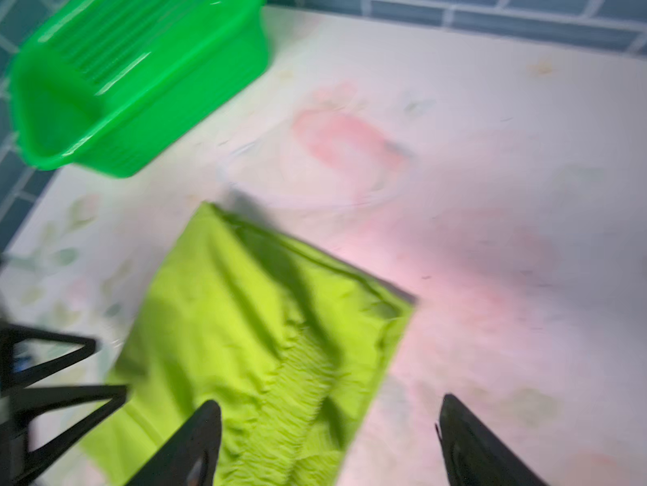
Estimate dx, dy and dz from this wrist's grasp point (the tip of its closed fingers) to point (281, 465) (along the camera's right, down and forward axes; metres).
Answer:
(-0.037, 0.131, 0.144)

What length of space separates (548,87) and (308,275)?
13.54 inches

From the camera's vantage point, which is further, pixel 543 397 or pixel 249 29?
pixel 249 29

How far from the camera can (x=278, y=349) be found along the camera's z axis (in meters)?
0.26

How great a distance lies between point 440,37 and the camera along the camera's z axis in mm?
374

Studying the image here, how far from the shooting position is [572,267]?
0.857 feet

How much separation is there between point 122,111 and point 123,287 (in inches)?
8.14

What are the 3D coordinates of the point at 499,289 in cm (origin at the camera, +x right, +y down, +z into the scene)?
(17.4, 4.3, 26.9)

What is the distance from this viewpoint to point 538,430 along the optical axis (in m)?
0.23

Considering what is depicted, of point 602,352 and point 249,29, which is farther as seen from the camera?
point 249,29

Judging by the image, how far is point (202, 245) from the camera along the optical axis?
305mm

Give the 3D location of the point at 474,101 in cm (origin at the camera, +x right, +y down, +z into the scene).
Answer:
(18.2, -16.0, 33.6)

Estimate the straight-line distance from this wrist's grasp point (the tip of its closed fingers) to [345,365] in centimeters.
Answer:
19.4

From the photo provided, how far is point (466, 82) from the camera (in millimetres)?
345

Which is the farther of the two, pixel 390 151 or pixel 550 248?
pixel 390 151

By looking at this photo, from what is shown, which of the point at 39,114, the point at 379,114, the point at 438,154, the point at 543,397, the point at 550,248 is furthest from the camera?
the point at 39,114

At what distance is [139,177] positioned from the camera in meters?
0.42

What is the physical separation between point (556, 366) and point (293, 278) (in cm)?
25.9

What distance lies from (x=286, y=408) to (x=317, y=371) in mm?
41

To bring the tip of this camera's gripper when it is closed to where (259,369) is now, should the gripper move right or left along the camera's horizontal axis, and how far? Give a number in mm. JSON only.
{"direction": "left", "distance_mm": 61}

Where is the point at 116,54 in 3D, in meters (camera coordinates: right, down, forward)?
(-0.356, -0.302, 0.481)

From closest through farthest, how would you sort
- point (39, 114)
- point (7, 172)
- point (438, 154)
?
point (438, 154) < point (39, 114) < point (7, 172)

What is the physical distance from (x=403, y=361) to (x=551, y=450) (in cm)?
13.3

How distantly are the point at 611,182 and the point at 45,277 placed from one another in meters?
0.72

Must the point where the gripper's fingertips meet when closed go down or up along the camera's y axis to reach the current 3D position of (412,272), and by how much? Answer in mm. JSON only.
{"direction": "up", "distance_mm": 23}

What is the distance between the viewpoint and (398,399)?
0.855 ft

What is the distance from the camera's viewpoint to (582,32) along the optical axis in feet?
1.08
